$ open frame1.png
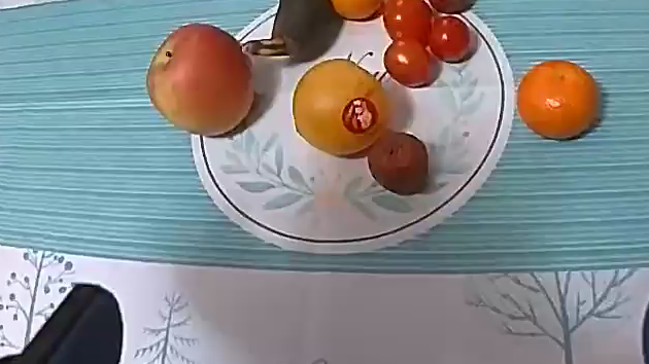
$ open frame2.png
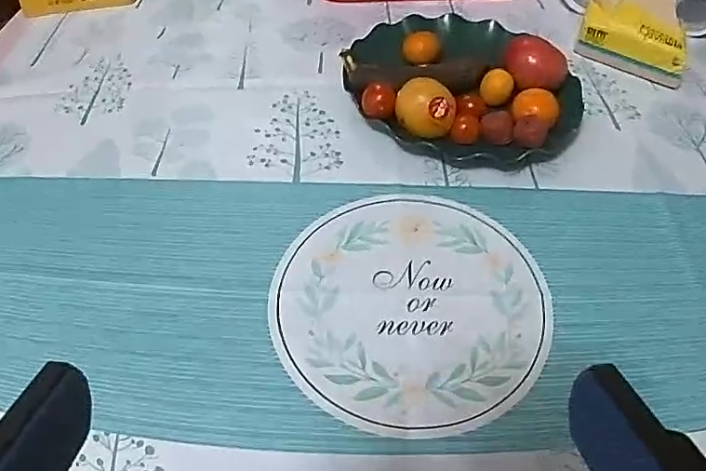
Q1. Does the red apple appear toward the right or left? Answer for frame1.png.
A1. left

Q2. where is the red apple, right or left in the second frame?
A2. right

